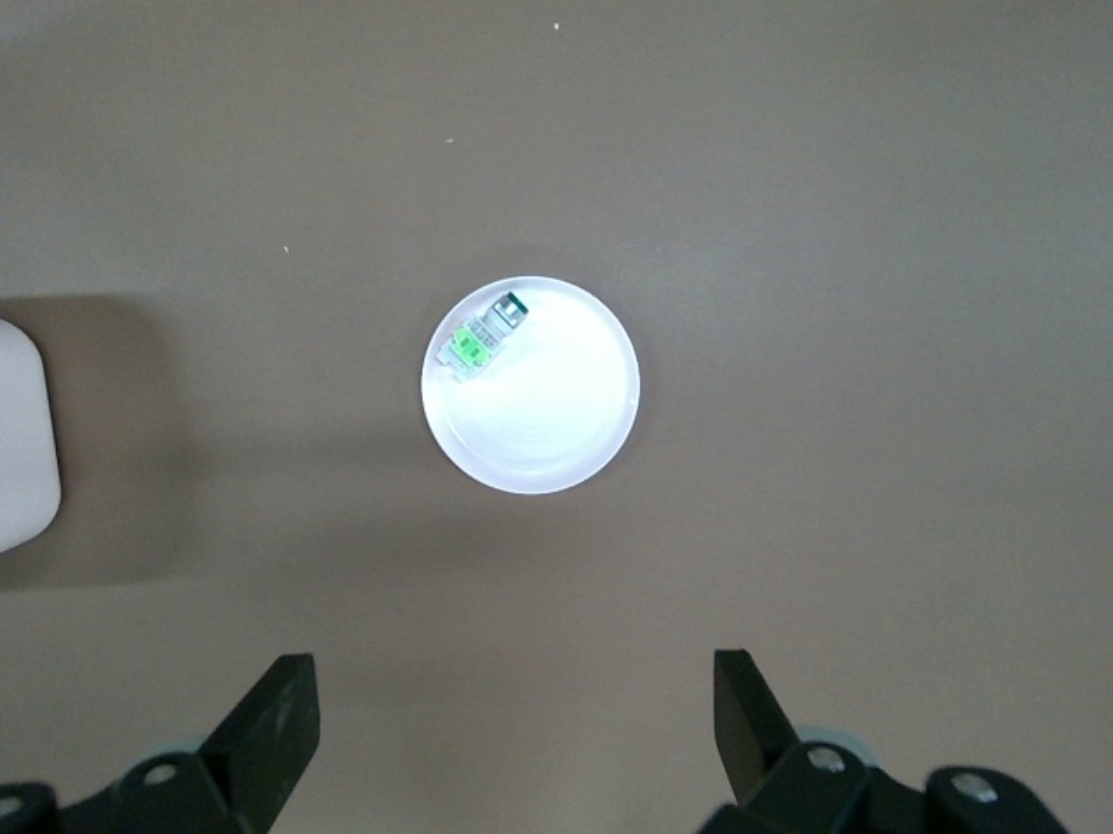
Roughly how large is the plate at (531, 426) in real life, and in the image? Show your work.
Real size ≈ 18.4 cm
Edges: (421, 385), (639, 385)
Size in pixels = 639 - 421 = 218 px
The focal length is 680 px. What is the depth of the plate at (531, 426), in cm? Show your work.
Depth = focal length · real size / size in pixels = 680 · 18.4 / 218 = 57.4 cm
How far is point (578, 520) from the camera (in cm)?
59.7
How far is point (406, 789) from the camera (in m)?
0.625
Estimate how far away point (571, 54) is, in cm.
55.4
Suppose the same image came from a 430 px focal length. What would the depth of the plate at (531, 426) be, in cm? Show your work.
Depth = focal length · real size / size in pixels = 430 · 18.4 / 218 = 36.3 cm
